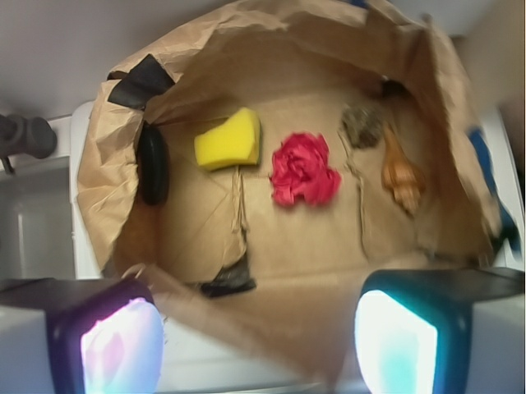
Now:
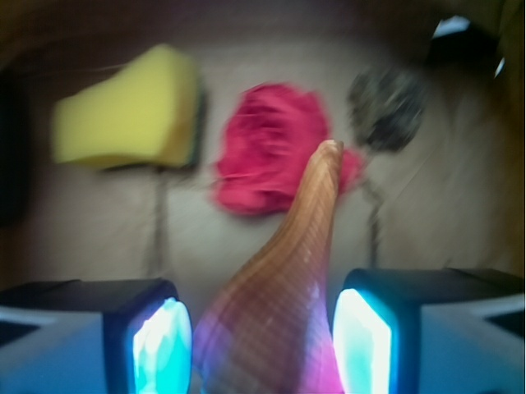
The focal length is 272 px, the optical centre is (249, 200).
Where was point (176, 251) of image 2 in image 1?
[251, 210]
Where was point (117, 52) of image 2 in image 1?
[211, 109]
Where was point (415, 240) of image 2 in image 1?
[383, 196]
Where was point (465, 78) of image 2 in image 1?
[404, 102]
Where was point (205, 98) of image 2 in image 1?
[261, 129]
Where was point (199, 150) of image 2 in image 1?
[259, 157]
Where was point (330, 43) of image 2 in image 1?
[325, 92]
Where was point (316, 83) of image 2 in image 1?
[319, 115]
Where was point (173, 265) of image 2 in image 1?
[251, 218]
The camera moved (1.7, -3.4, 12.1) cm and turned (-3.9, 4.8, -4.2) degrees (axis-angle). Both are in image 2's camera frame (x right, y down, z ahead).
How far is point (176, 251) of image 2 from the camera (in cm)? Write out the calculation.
Same point in image 1: (251, 210)
Lens distortion: small
Corrected for the turn = (251, 210) rotated by (3.9, -4.8, 4.2) degrees = (228, 191)
Shift in y = 191 - 251 = -60 px
Pixels from centre = 191 - 200 = -9 px
Depth = (focal length * move down - pixels from centre * move ahead) / shift = (272 * (-3.4) - (-9) * 12.1) / (-60) = (-924.8 - (-108.9)) / (-60) = -815.9 / (-60) = 13.6 cm
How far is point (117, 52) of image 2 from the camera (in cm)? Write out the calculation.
Same point in image 1: (211, 109)
Lens distortion: too large to triangulate
Estimated depth ~ 13.7 cm
